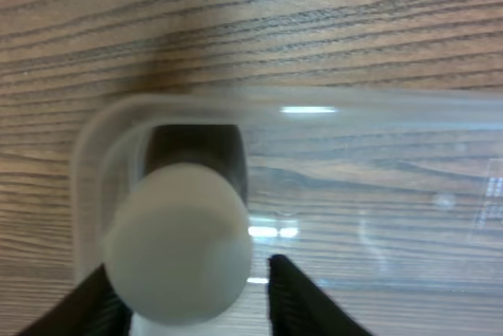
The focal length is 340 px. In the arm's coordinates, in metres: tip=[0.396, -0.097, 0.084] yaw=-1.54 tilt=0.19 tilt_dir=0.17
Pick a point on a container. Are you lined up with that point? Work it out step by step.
Container: at (392, 172)
Spot straight below the gripper: (204, 166)
Gap right in the picture ≈ 0.099 m
Gap up in the picture ≈ -0.001 m
Picture right, in the arm's axes = (cos(yaw), sin(yaw)) = (cos(-1.54), sin(-1.54)) = (0.031, -1.000)
Picture up, in the arm's axes = (-sin(yaw), cos(yaw)) = (1.000, 0.031)
Move = gap right × picture right + gap up × picture up = 0.099 × (0.031, -1.000) + (-0.001) × (1.000, 0.031) = (0.002, -0.099) m
New position = tip + move = (0.396, -0.097) + (0.002, -0.099) = (0.398, -0.196) m
Distance to move = √(0.002² + (-0.099)²) = 0.099 m
Lined up (within 0.02 m)? 0.099 ≥ 0.02, so no
